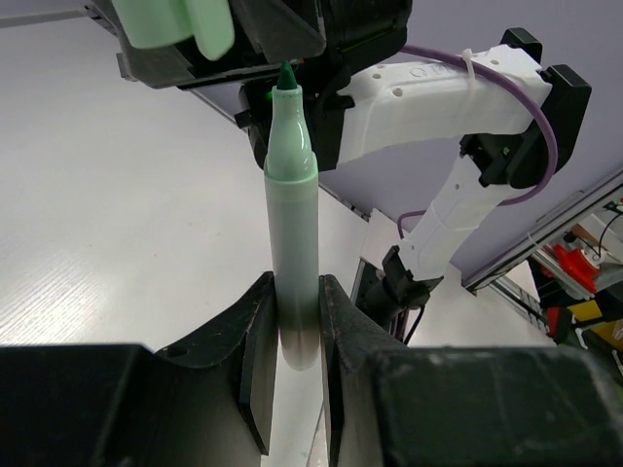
- camera-to-surface at column 455, row 215 distance: 17.7 inches
- distance between the surface at column 410, row 389 and the surface at column 549, row 104: 13.8 inches
- nearest pick (the surface at column 410, row 389, the surface at column 146, row 150): The surface at column 410, row 389
- 3D distance between the surface at column 28, row 157 and the surface at column 146, row 150: 6.4 inches
